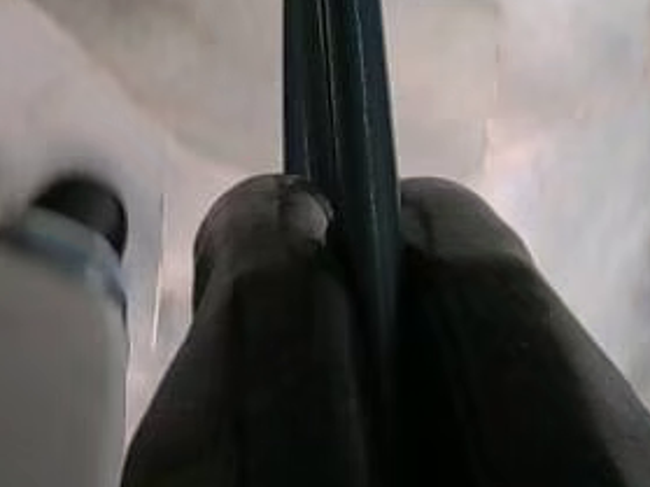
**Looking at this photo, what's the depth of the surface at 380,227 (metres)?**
In camera coordinates, the surface at 380,227 has a depth of 0.079 m.

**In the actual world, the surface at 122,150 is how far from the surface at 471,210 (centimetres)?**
The straight-line distance between the surface at 122,150 and the surface at 471,210 is 54.8 cm.

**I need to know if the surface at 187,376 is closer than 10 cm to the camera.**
yes

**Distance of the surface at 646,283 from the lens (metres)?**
The z-distance from the camera to the surface at 646,283 is 0.735 m.

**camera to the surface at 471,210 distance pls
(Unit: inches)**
The camera sees the surface at 471,210 at a depth of 3.4 in.

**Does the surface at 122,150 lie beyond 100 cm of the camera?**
no

